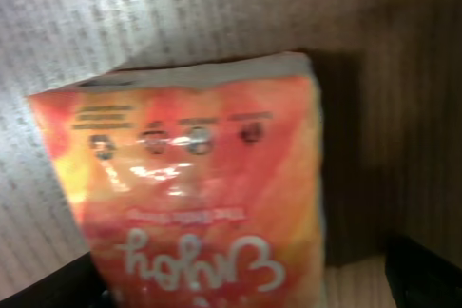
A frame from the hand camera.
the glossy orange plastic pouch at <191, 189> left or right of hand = Left.
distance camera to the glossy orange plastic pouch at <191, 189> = 2.3 inches.
